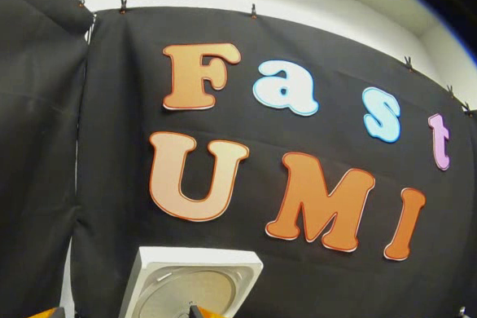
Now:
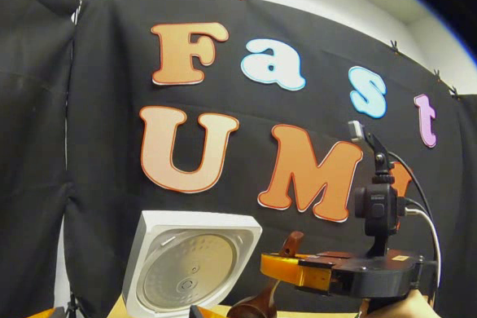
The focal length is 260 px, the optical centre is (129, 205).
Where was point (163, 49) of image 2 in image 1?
[174, 72]
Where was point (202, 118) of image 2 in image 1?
[212, 145]
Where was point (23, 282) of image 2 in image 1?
[27, 300]
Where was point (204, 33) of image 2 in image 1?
[216, 55]
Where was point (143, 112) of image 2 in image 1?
[153, 137]
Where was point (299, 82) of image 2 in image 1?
[312, 106]
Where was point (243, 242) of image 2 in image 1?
[243, 278]
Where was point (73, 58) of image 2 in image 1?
[86, 79]
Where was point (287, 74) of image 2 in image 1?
[300, 98]
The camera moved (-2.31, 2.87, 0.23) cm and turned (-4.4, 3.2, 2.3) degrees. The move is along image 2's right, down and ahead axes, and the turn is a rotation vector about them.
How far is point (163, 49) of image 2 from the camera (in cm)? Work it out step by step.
Same point in image 1: (174, 72)
Lens distortion: too large to triangulate
Depth ≈ 73.9 cm
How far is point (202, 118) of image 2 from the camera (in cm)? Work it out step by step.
Same point in image 1: (212, 145)
Lens distortion: too large to triangulate
Depth ≈ 75.3 cm
